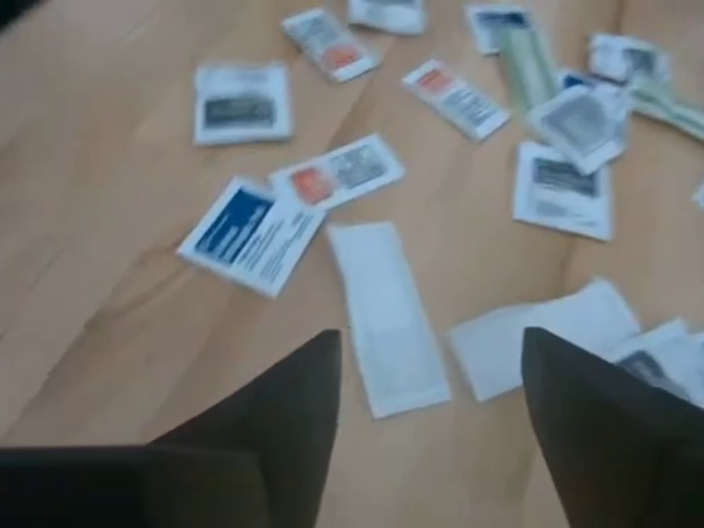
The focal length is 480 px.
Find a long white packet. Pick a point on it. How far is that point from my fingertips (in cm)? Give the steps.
Where the fingertips would meet: at (436, 347), depth ~ 10.9 cm
Long white packet: at (396, 346), depth ~ 20.2 cm
Ahead = object depth - fingertip depth = 20.2 - 10.9 = 9.3 cm
Right of the fingertips ~ -0.8 cm
Down from the fingertips ~ 1.6 cm
Straight-line distance = sqrt(ahead**2 + right**2 + down**2) = sqrt(9.3**2 + (-0.8)**2 + 1.6**2) = 9.5 cm
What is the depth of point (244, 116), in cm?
25.2
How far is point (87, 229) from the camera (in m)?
0.210
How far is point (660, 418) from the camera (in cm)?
6.5
